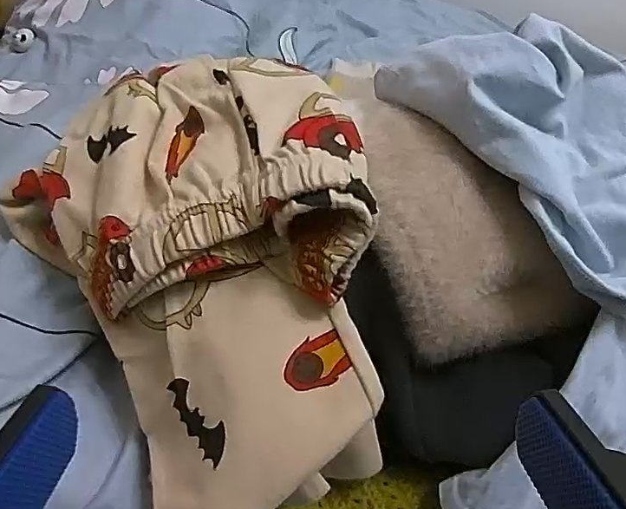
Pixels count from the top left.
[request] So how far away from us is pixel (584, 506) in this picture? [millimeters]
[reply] 81 mm, roughly.
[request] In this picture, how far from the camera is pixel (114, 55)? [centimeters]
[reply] 47.9 cm or so.
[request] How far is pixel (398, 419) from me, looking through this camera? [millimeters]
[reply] Approximately 242 mm.
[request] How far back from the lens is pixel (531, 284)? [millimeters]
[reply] It's roughly 247 mm from the lens.
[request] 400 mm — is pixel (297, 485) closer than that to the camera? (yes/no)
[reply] yes
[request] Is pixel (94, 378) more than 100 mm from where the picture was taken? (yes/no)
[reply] yes
